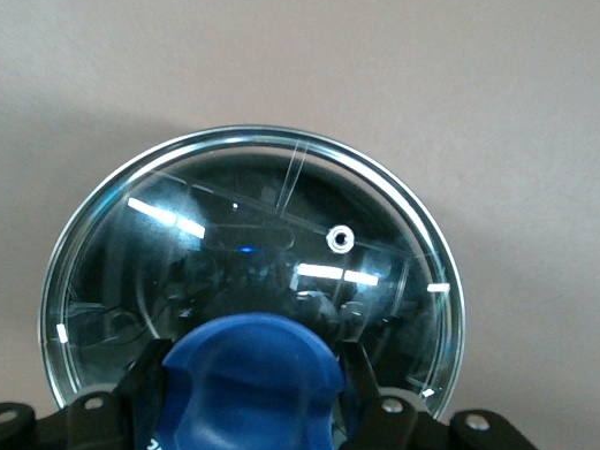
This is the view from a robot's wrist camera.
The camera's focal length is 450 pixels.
the spot at pixel column 293, row 386 distance to camera (m) ... 0.146
the spot at pixel column 480, row 109 vs the spot at pixel column 70, row 356 depth delta (m) ... 0.097
distance between the spot at pixel column 357, row 275 and the spot at pixel column 70, row 356 (m) ... 0.123
distance from the spot at pixel column 470, row 365 to the spot at pixel column 454, row 329 (m) ... 0.137
the spot at pixel column 311, row 419 z-depth (m) ... 0.144
the spot at pixel column 454, row 329 camera depth (m) ... 0.190
3D dist the spot at pixel column 293, row 386 to the spot at pixel column 480, row 109 (m) ... 0.214
depth at the spot at pixel column 357, row 275 (m) ... 0.186
